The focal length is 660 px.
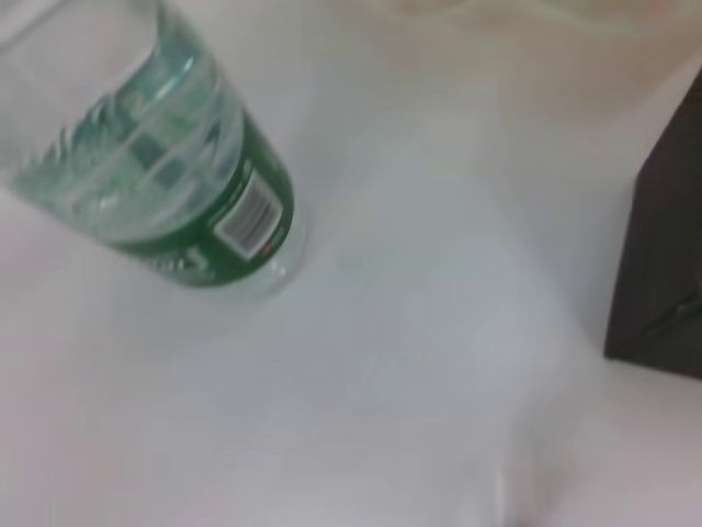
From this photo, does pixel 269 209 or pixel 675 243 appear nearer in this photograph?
pixel 675 243

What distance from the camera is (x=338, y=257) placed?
0.813ft

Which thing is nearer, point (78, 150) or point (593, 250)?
point (78, 150)

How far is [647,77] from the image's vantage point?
0.251 metres

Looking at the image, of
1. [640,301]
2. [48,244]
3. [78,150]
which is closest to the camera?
[78,150]

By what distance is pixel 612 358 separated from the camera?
220 mm

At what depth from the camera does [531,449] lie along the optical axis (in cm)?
21.9

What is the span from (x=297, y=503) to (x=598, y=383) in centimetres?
10.8

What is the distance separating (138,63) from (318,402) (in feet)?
0.438

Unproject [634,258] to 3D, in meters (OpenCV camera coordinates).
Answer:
(0.085, -0.002, 0.207)

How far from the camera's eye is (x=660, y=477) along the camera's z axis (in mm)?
211

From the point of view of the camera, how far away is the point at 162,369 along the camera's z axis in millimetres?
245

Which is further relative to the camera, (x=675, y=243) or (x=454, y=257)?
(x=454, y=257)

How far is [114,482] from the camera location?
0.774 ft

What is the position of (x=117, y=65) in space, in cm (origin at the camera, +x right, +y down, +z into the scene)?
(-5.0, -4.1, 13.8)

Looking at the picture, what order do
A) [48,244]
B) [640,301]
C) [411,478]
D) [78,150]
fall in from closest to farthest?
[78,150], [640,301], [411,478], [48,244]

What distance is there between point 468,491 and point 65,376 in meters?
0.153

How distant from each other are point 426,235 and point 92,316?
0.131 m

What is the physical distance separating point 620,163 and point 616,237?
29mm

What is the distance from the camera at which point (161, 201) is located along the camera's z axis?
0.162m

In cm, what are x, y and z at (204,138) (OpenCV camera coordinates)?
(-3.7, -3.0, 16.1)

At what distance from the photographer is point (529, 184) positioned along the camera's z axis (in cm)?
24.6

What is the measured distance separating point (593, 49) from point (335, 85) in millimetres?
101
